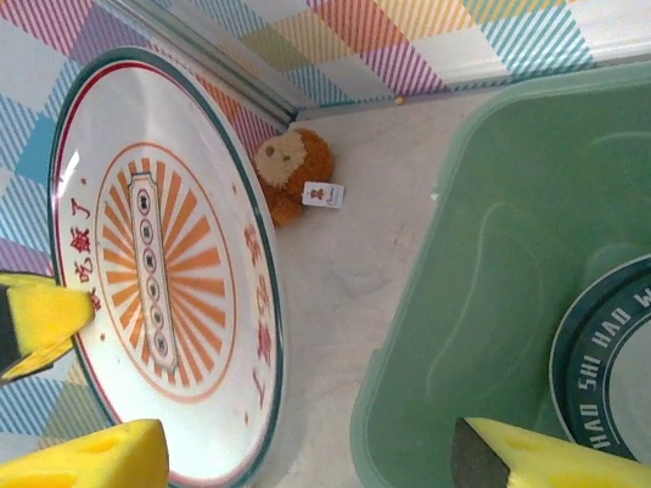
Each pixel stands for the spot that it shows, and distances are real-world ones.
Operator: Distance from pixel (197, 465) to pixel (183, 427)?
Robot: 20 mm
Operator: Need the closer of pixel (534, 279) and pixel (475, 41) to the camera.
Robot: pixel (534, 279)
Operator: Can you tell how far pixel (197, 465) is from the camera?
Robot: 184 mm
